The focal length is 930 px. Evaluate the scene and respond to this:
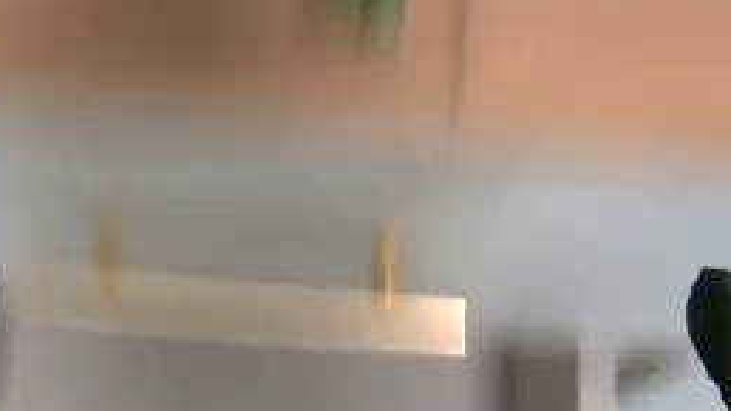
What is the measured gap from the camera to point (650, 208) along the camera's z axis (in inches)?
10.87

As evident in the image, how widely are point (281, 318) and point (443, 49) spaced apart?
0.464 feet

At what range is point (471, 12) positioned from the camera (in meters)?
0.230

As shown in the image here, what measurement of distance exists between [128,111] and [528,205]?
0.120m

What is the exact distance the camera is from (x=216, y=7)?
0.223 m

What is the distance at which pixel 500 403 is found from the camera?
0.577m

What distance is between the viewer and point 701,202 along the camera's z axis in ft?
0.889

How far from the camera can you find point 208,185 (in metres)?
0.263

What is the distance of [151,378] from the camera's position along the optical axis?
22.78 inches

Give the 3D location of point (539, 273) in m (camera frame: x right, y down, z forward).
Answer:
(0.060, 0.025, 0.332)

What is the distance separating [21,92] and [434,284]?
0.577ft

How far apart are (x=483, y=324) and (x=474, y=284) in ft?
0.178

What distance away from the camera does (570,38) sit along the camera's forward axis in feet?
0.753

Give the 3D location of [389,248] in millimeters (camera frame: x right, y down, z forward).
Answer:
(7, 14, 307)

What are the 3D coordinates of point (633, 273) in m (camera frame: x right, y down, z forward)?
(0.092, 0.024, 0.331)

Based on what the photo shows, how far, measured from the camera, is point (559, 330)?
39.7cm
